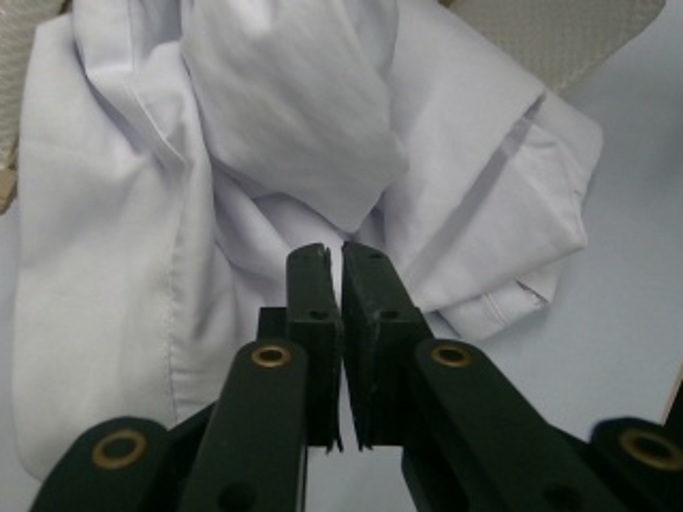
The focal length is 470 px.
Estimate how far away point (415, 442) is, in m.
0.072
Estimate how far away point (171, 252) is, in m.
0.097
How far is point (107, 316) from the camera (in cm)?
10.0
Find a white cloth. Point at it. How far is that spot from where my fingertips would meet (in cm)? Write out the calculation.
Where the fingertips would meet: pixel (325, 286), depth ~ 11.4 cm
White cloth: pixel (246, 131), depth ~ 9.8 cm
Forward = object depth - fingertip depth = 9.8 - 11.4 = -1.6 cm
Right of the fingertips ~ -1.8 cm
Down from the fingertips ~ -3.4 cm
Straight-line distance = sqrt(forward**2 + right**2 + down**2) = sqrt((-1.6)**2 + (-1.8)**2 + (-3.4)**2) = 4.2 cm
